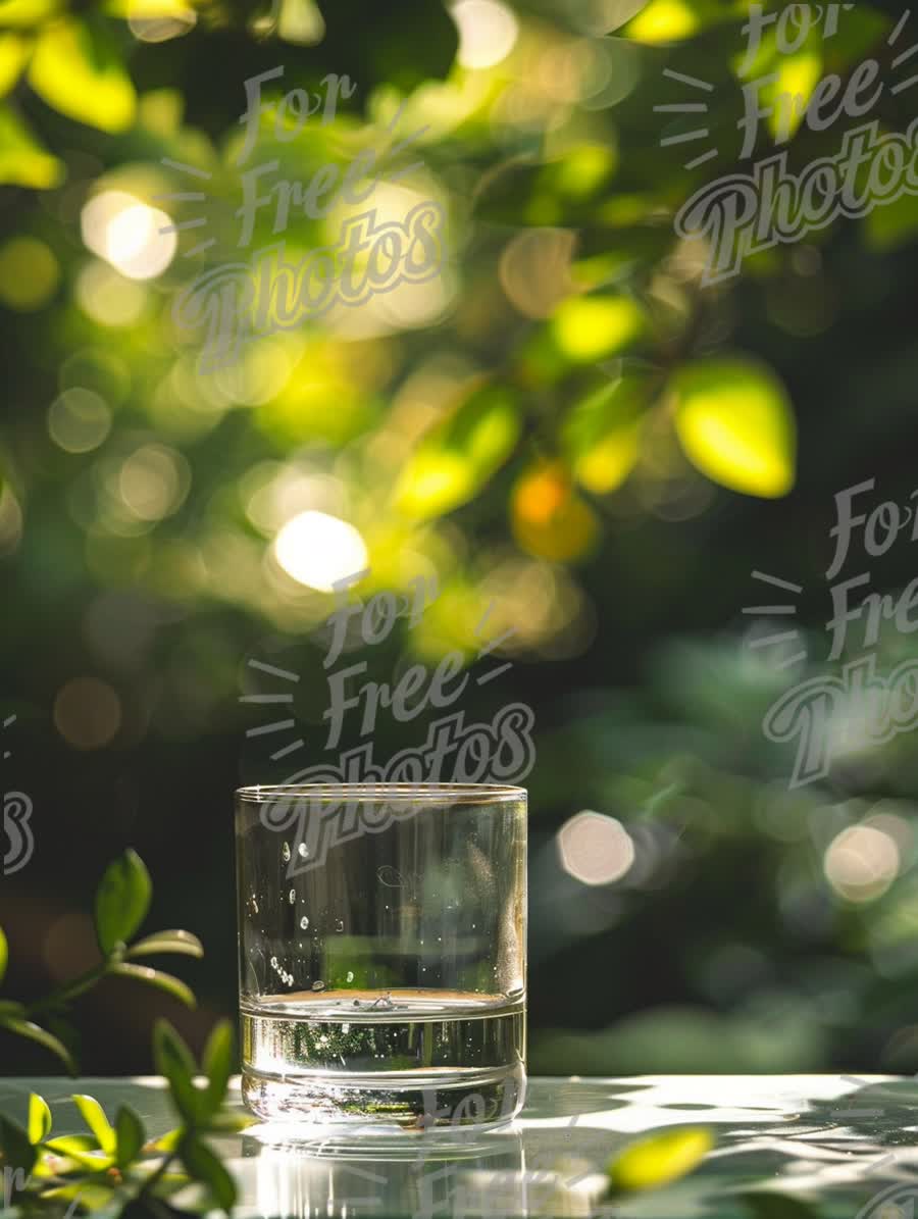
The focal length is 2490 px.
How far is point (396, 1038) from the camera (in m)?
0.706
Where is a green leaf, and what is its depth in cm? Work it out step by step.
Pixel: (736, 424)
Edges: (694, 363), (784, 494)
Size in pixels = √((784 - 694)² + (494 - 363)²) = 159 px
Real size ≈ 4.9 cm
Distance = focal length × real size / size in pixels = 2490 × 4.9 / 159 = 76.7 cm
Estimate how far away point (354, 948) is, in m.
0.704
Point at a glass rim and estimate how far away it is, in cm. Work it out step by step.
Pixel: (385, 793)
Edges: (236, 790), (525, 793)
Size in pixels = √((525 - 236)² + (793 - 790)²) = 289 px
Real size ≈ 8.6 cm
Distance = focal length × real size / size in pixels = 2490 × 8.6 / 289 = 74.1 cm
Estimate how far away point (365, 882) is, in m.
0.700
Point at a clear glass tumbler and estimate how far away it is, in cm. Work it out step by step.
Pixel: (383, 952)
Edges: (370, 783), (391, 1125)
Size in pixels = √((391 - 370)² + (1125 - 783)²) = 343 px
Real size ≈ 9.8 cm
Distance = focal length × real size / size in pixels = 2490 × 9.8 / 343 = 71.1 cm
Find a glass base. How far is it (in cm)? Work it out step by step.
Pixel: (389, 1099)
Edges: (243, 1099), (523, 1099)
Size in pixels = 523 - 243 = 280 px
Real size ≈ 8.0 cm
Distance = focal length × real size / size in pixels = 2490 × 8.0 / 280 = 71.1 cm
